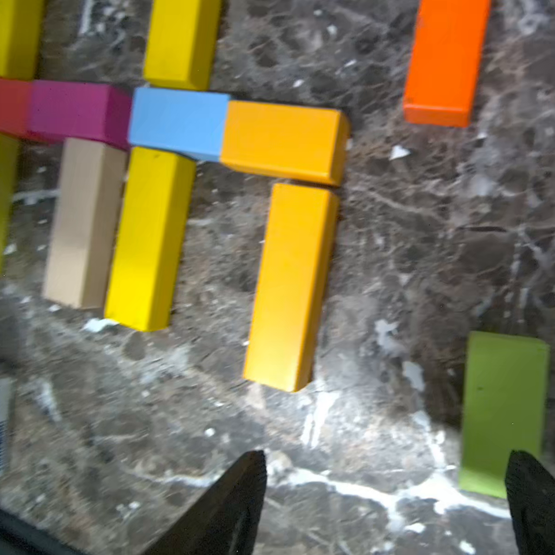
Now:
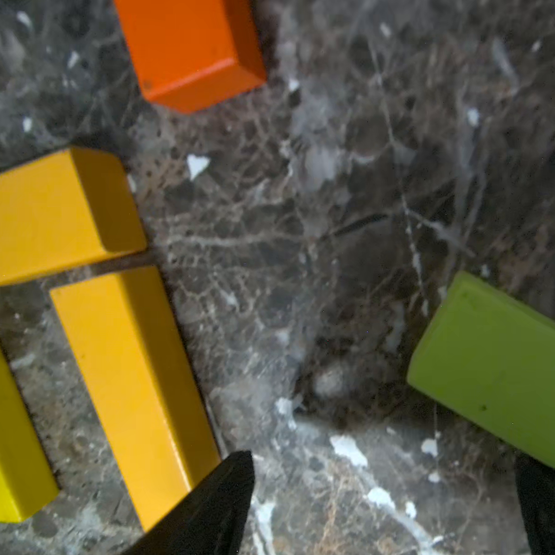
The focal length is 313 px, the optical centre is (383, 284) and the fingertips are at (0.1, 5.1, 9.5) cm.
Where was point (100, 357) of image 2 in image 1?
[285, 238]
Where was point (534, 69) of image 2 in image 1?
out of view
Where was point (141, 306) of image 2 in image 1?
[328, 220]
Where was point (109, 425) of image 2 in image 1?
[263, 285]
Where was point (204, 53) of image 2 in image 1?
[450, 99]
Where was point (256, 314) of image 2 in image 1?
[392, 257]
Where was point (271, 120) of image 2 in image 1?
[459, 148]
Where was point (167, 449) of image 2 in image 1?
[296, 329]
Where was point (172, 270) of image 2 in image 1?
[348, 207]
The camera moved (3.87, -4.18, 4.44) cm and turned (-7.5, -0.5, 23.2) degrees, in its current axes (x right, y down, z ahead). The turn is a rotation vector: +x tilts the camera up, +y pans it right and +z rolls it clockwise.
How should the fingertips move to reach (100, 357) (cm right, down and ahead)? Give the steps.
Same point in image 1: (285, 238)
Lens distortion: small
With the camera's turn undone = (285, 238) rotated by (7.5, 0.5, -23.2) degrees = (267, 240)
Parallax in x = 267 - 100 = 167 px
Pixels from centre = 267 - 383 = -116 px
Depth = (focal length * move right - pixels from centre * move ahead) / parallax = (313 * 3.87 - (-116) * 4.44) / 167 = (1211.31 - (-515.04)) / 167 = 1726.35 / 167 = 10.3 cm
Right of the camera ≈ -9.3 cm
Down from the camera ≈ 2.2 cm
Offset = (right, down, depth) - fingertips = (-9.3, 2.2, 10.3) - (0.1, 5.1, 9.5) = (-9.4, -2.9, 0.8) cm
Between the fingers? no
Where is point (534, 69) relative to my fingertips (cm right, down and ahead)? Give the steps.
Same point in image 1: out of view, so can't triangulate
Depth by eye ≈ 7.6 cm
Right of the camera ≈ 3.7 cm
Down from the camera ≈ -4.9 cm
Offset = (right, down, depth) - fingertips = (3.7, -4.9, 7.6) - (0.1, 5.1, 9.5) = (3.6, -10.0, -1.9) cm
Between the fingers? no
